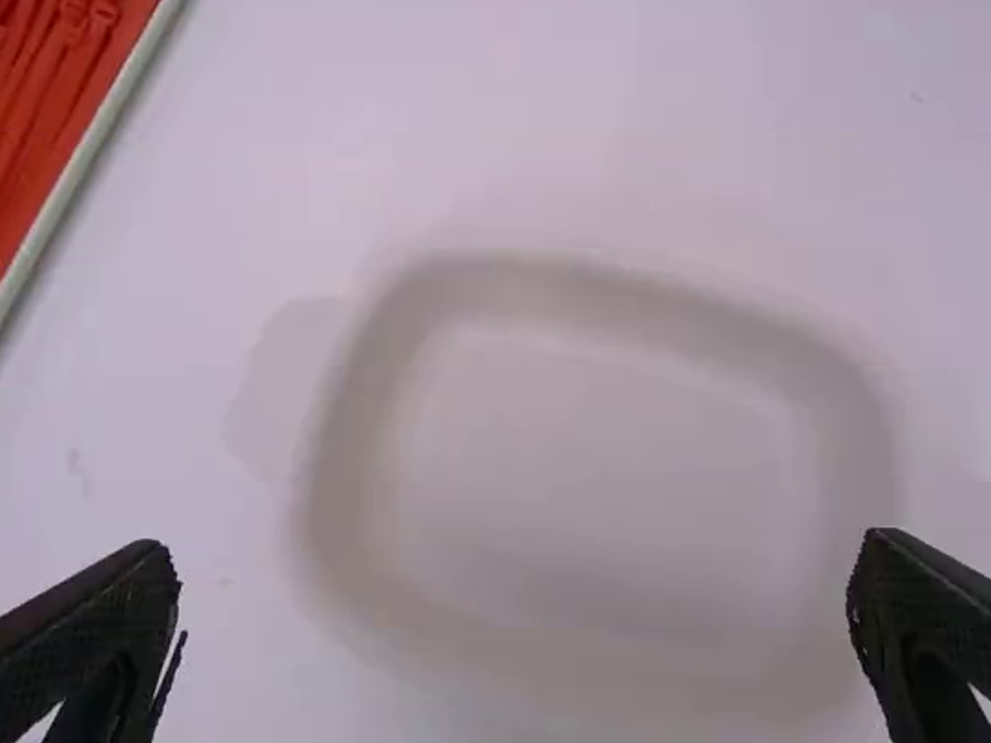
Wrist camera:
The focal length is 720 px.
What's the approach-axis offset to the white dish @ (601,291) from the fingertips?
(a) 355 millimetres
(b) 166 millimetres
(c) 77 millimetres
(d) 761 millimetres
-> b
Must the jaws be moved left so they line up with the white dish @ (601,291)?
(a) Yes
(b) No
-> b
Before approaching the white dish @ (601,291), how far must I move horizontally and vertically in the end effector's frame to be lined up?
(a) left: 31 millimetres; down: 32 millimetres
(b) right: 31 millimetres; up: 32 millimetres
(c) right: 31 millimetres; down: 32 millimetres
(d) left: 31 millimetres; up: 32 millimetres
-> c
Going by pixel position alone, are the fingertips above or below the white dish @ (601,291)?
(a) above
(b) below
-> b
